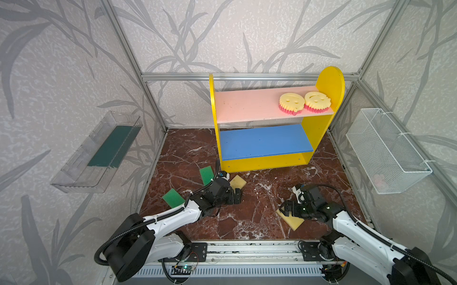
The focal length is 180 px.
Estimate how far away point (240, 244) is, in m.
0.787
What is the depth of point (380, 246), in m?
0.460
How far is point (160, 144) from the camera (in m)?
1.203
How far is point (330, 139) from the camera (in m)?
1.186
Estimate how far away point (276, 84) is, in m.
1.032
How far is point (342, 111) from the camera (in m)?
1.136
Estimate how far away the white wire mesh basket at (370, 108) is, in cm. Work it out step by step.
Endpoints: (360, 109), (380, 107)
Actual size ~ 9.6 cm
Apparent size = sqrt((380 - 360)**2 + (109 - 107)**2) = 20 px
Distance = focal length * actual size / apparent size = 180 * 9.6 / 20 = 86.4 cm
